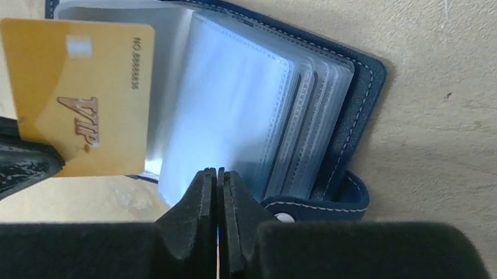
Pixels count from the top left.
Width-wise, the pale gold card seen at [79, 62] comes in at 5.3cm.
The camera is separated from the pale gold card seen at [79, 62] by 15.0cm.
